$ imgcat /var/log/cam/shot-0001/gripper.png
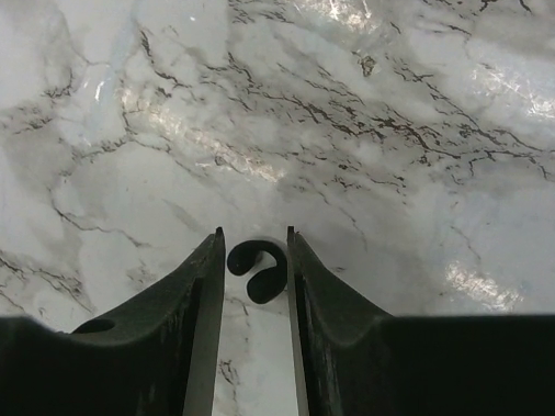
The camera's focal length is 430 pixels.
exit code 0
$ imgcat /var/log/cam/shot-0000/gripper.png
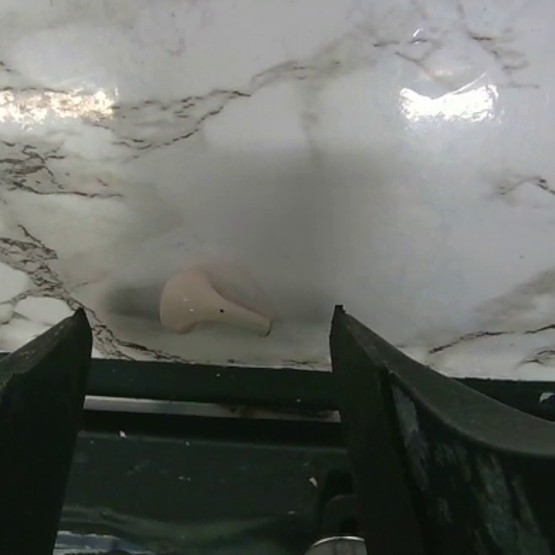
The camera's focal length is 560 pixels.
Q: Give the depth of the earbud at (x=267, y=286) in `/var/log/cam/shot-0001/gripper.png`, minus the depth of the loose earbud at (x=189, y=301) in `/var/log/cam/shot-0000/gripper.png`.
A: 2.7 centimetres
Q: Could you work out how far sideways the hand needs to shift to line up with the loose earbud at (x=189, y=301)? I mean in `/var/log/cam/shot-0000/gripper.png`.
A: left by 0.6 centimetres
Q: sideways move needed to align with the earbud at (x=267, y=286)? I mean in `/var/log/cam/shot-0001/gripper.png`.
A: right by 0.4 centimetres
